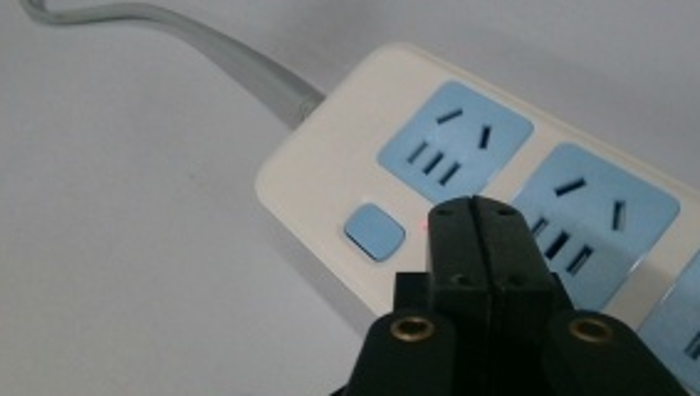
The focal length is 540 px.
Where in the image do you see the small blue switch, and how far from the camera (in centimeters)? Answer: x=374, y=233, 14.5cm
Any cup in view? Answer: No
